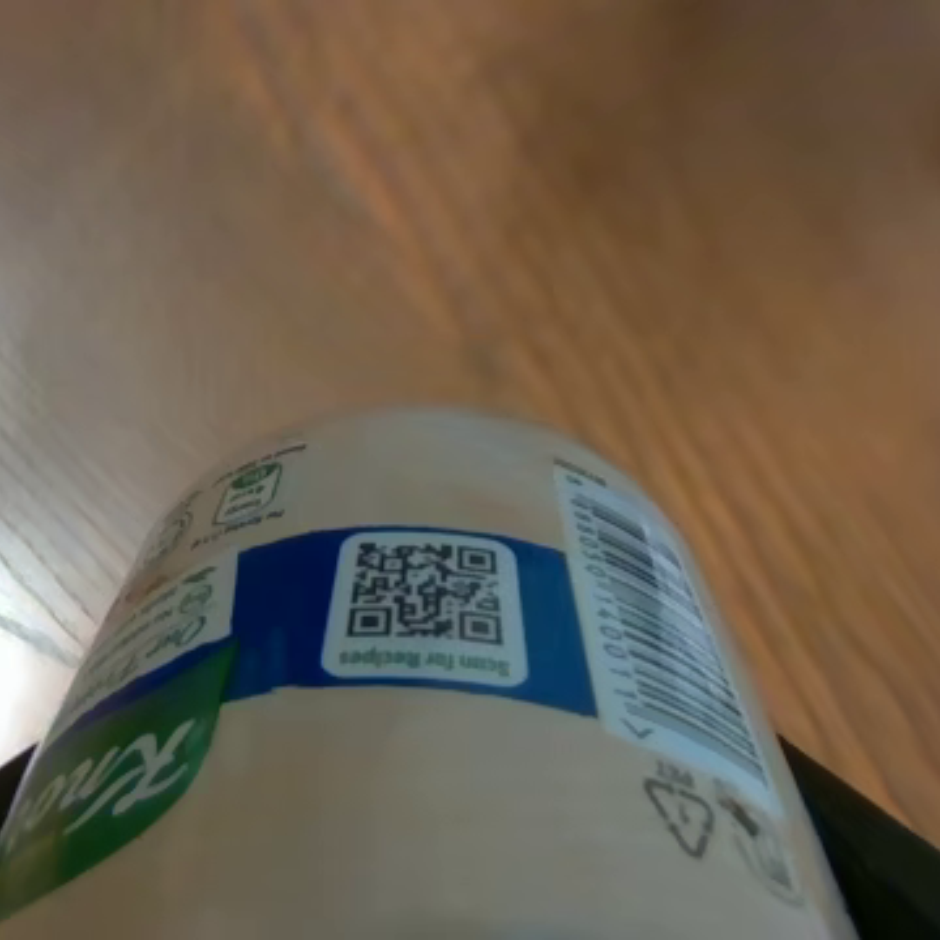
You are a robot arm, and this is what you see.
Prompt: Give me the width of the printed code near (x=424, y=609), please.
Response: About 1.5 cm.

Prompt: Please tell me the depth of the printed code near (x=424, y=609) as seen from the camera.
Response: About 6.7 cm.

